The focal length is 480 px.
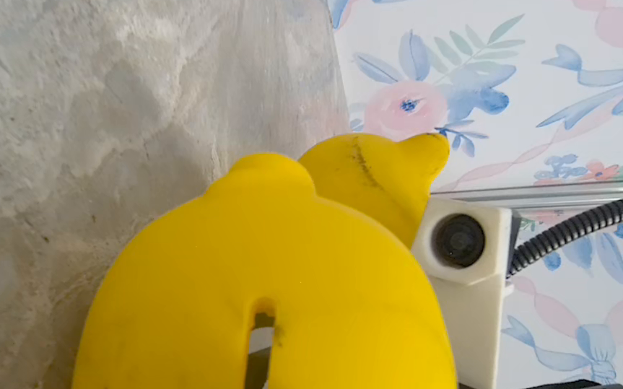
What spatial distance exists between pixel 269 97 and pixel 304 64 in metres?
0.12

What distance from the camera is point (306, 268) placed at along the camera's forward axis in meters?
0.10

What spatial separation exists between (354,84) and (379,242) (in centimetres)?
66.0

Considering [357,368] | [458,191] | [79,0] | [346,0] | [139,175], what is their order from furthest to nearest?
[458,191] > [346,0] > [139,175] > [79,0] > [357,368]

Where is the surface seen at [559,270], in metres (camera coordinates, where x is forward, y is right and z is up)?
(0.875, 0.401, -0.126)

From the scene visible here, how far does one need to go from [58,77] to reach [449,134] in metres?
0.75

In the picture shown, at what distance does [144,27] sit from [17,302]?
0.11 m

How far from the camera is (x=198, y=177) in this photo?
0.695 feet

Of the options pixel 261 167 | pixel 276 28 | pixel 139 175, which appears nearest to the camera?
pixel 261 167

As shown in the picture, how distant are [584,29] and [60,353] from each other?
27.98 inches

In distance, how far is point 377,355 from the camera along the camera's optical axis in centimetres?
9.2

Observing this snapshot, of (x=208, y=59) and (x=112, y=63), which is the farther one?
(x=208, y=59)

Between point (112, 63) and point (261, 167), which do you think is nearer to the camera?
point (261, 167)

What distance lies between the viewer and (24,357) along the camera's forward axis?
105mm

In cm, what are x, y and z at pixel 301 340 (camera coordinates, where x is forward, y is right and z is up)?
(9.0, -0.2, -2.6)

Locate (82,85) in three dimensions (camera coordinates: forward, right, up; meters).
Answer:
(0.138, -0.067, 0.030)

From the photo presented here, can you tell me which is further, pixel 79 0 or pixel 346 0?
pixel 346 0

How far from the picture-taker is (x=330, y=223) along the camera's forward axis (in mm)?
102

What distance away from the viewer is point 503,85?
746 millimetres

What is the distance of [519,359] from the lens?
828 mm

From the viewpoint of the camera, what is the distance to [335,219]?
4.06 inches

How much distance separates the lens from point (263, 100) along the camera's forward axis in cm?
31.7

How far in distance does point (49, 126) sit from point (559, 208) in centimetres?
92.6
